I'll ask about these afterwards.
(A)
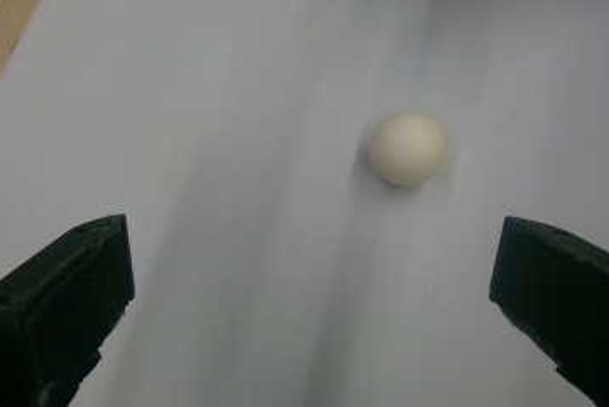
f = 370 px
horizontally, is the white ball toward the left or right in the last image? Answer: right
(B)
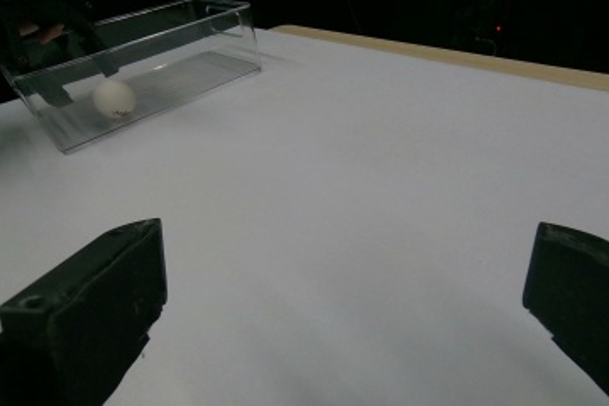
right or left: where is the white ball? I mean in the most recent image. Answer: left
